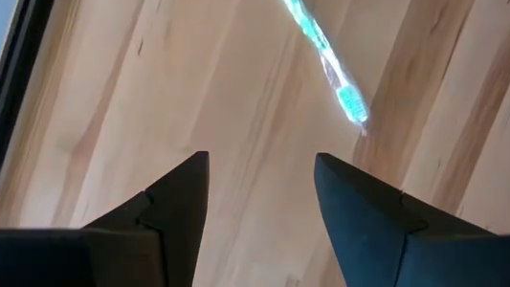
Give me the side offset to the green brush at [313, 33], measured from the fingertips. [cm] Use signs: + is left.
Answer:
-5.7
how far forward along the gripper's pointing direction is the green brush at [313, 33] relative to the finger tips
[cm]
Answer:
17.4
